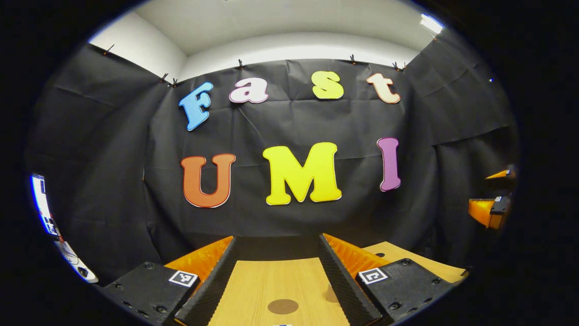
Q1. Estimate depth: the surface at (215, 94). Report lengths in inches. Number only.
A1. 31.5

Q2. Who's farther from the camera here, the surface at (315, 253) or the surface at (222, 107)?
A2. surface at (222, 107)

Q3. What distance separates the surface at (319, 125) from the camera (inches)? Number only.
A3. 30.4

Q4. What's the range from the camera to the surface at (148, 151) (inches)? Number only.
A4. 25.0

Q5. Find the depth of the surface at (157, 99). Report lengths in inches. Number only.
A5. 27.1

